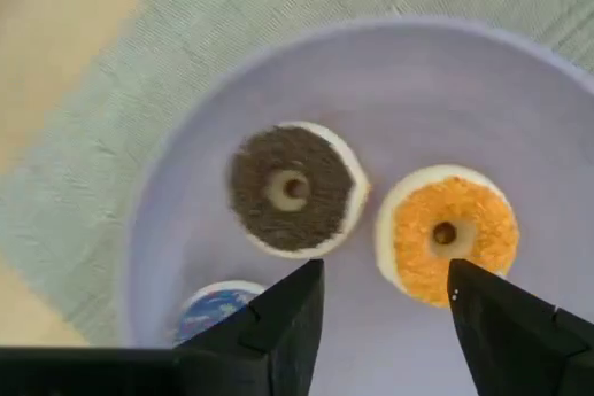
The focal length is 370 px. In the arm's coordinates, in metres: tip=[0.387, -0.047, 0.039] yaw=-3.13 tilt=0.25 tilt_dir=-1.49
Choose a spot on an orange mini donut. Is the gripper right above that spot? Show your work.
Orange mini donut: pixel (447, 233)
Going straight down, the gripper lands at: (370, 253)
Error right in the picture ≈ 0.026 m
Error up in the picture ≈ 0.009 m
Picture right, in the arm's axes = (cos(yaw), sin(yaw)) = (cos(-3.13), sin(-3.13)) = (-1.000, -0.012)
Picture up, in the arm's axes = (-sin(yaw), cos(yaw)) = (0.012, -1.000)
Move = error right × picture right + error up × picture up = 0.026 × (-1.000, -0.012) + 0.009 × (0.012, -1.000) = (-0.026, -0.009) m
New position = tip + move = (0.387, -0.047) + (-0.026, -0.009) = (0.361, -0.056) m
Length of the move = √((-0.026)² + (-0.009)²) = 0.028 m
Lined up (within 0.02 m)? 0.028 ≥ 0.02, so no
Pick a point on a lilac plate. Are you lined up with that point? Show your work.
Lilac plate: pixel (568, 162)
Going straight down, the gripper lands at: (370, 253)
Error right in the picture ≈ 0.067 m
Error up in the picture ≈ 0.033 m
Picture right, in the arm's axes = (cos(yaw), sin(yaw)) = (cos(-3.13), sin(-3.13)) = (-1.000, -0.012)
Picture up, in the arm's axes = (-sin(yaw), cos(yaw)) = (0.012, -1.000)
Move = error right × picture right + error up × picture up = 0.067 × (-1.000, -0.012) + 0.033 × (0.012, -1.000) = (-0.067, -0.034) m
New position = tip + move = (0.387, -0.047) + (-0.067, -0.034) = (0.320, -0.081) m
Length of the move = √((-0.067)² + (-0.034)²) = 0.075 m
Lined up (within 0.02 m)? 0.075 ≥ 0.02, so no
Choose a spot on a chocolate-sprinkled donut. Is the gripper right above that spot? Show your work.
Chocolate-sprinkled donut: pixel (290, 189)
Going straight down, the gripper lands at: (370, 253)
Error right in the picture ≈ -0.028 m
Error up in the picture ≈ 0.024 m
Picture right, in the arm's axes = (cos(yaw), sin(yaw)) = (cos(-3.13), sin(-3.13)) = (-1.000, -0.012)
Picture up, in the arm's axes = (-sin(yaw), cos(yaw)) = (0.012, -1.000)
Move = error right × picture right + error up × picture up = -0.028 × (-1.000, -0.012) + 0.024 × (0.012, -1.000) = (0.028, -0.024) m
New position = tip + move = (0.387, -0.047) + (0.028, -0.024) = (0.415, -0.071) m
Length of the move = √(0.028² + (-0.024)²) = 0.037 m
Lined up (within 0.02 m)? 0.037 ≥ 0.02, so no
